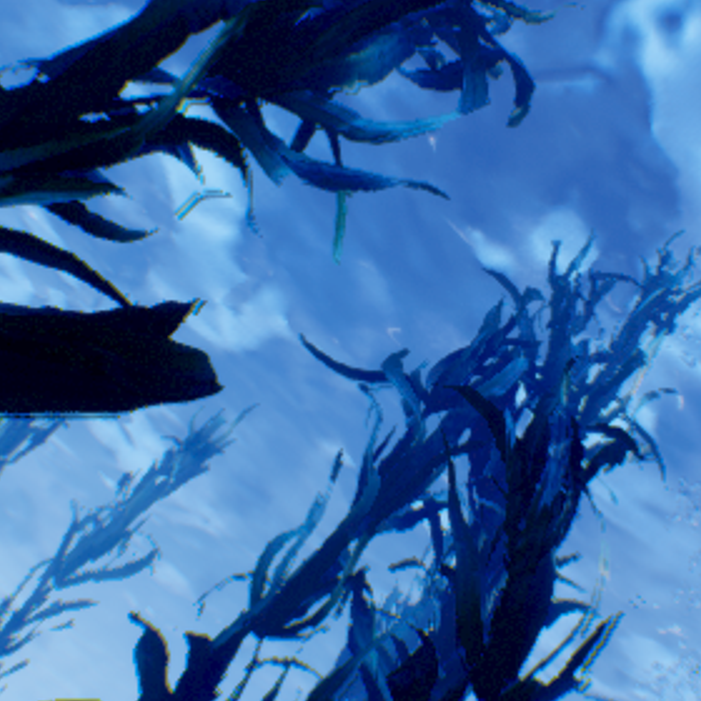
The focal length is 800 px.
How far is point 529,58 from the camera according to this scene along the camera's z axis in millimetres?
9381

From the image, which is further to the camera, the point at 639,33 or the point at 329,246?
the point at 329,246

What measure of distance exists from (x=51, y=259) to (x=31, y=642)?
44760mm

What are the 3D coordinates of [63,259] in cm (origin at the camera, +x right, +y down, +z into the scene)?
(-65, -22, 195)

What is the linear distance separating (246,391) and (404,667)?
1524 cm

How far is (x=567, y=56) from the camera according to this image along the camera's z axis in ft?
29.9

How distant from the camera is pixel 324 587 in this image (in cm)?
345

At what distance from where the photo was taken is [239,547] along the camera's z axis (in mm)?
22867

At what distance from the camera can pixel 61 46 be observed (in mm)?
13421

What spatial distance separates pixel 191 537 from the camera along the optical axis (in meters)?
24.0

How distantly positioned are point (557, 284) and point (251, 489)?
1605cm

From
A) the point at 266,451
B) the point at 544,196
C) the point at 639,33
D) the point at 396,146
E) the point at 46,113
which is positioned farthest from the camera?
the point at 266,451

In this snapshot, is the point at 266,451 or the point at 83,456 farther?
the point at 83,456

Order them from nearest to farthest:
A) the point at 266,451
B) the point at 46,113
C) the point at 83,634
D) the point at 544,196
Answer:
the point at 46,113, the point at 544,196, the point at 266,451, the point at 83,634

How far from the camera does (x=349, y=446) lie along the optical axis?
16.9 metres

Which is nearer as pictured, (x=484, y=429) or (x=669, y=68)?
(x=484, y=429)

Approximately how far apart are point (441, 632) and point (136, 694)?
39014 millimetres

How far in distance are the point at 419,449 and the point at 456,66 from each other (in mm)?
1747

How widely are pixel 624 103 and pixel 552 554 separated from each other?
26.7ft

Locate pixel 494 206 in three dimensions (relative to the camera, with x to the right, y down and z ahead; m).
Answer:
(2.08, -2.06, 11.07)

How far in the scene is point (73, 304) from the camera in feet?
61.2

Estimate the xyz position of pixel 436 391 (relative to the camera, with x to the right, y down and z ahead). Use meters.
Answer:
(0.48, 0.21, 4.27)

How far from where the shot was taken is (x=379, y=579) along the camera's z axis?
66.0ft
